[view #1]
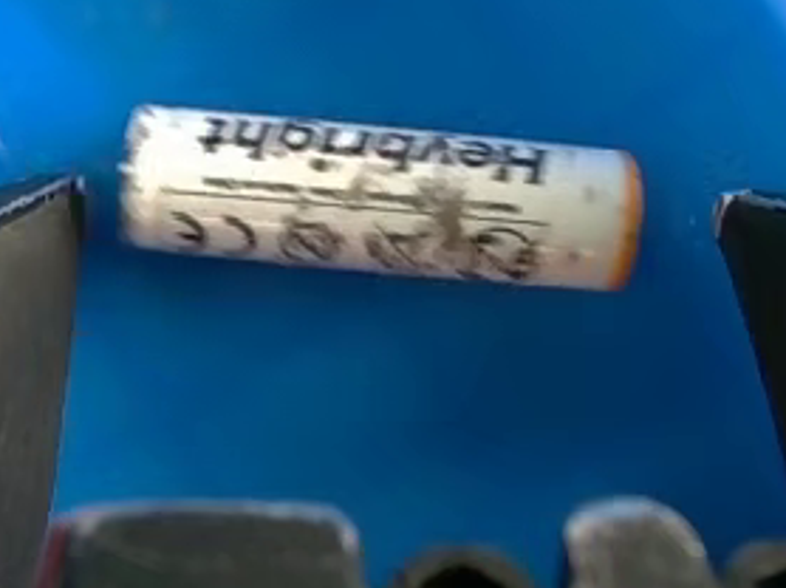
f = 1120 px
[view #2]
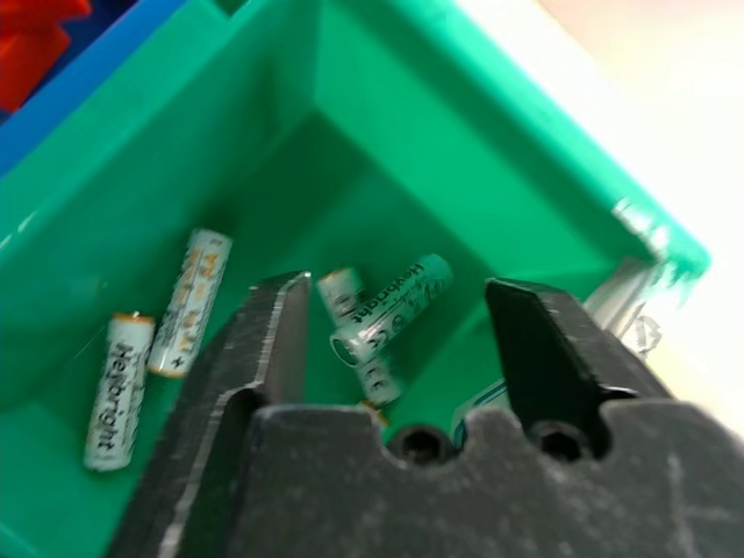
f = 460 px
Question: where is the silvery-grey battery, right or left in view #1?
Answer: left

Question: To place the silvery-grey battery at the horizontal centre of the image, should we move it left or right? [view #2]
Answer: right

